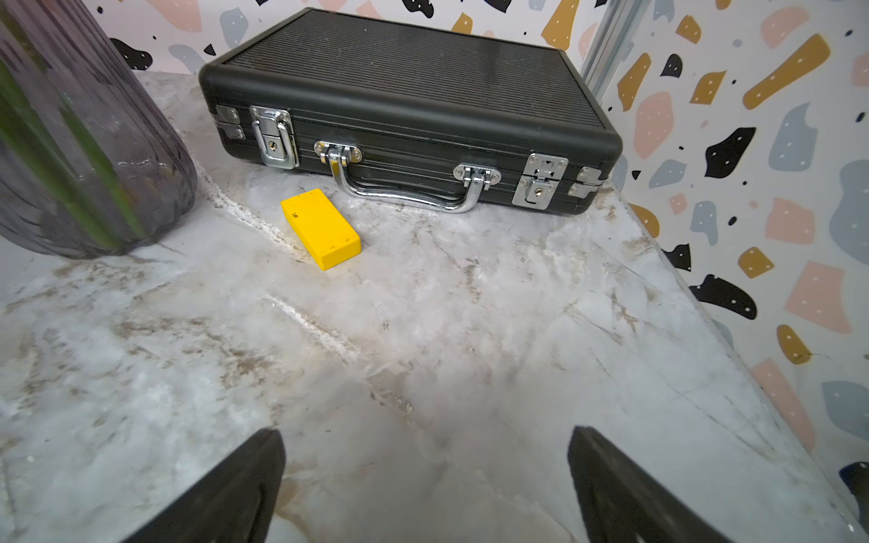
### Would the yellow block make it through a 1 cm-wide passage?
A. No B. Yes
A

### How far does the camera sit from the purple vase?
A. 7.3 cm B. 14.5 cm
B

